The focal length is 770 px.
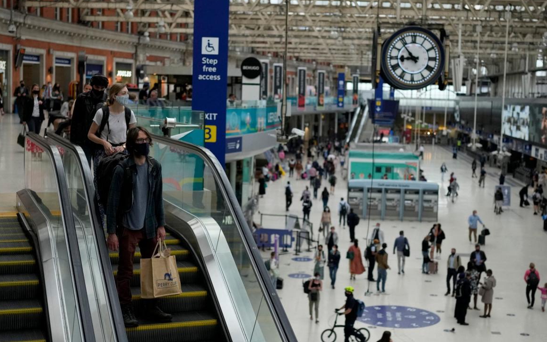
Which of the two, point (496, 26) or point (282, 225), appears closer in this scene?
point (282, 225)

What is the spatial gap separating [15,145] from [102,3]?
16.3 metres

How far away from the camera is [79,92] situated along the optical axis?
59.9ft

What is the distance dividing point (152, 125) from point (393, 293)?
1107cm

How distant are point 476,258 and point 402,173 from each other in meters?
17.8

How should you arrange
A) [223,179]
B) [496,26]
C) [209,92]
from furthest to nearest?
1. [496,26]
2. [209,92]
3. [223,179]

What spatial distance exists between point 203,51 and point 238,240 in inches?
299

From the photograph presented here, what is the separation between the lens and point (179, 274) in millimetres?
6474

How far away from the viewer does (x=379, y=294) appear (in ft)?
64.0

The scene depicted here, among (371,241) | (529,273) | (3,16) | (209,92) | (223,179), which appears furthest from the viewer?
(3,16)

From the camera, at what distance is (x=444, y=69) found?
1211 cm

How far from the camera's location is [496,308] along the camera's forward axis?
18582 mm

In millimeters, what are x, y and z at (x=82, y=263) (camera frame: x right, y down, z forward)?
(-1437, 699, 5802)

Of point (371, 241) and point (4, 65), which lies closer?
point (371, 241)

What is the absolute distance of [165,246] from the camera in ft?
18.9

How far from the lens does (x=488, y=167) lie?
194 feet

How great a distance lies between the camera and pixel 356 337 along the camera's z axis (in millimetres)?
15301

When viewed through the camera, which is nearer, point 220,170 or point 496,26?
point 220,170

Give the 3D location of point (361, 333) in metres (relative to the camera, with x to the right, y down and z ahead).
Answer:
(1.75, 3.22, 15.22)

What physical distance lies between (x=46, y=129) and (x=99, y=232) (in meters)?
4.66

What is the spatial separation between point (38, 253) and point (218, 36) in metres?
7.23

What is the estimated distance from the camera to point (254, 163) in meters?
37.3

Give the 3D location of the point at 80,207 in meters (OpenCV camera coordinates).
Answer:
(-1.54, 0.29, 6.12)
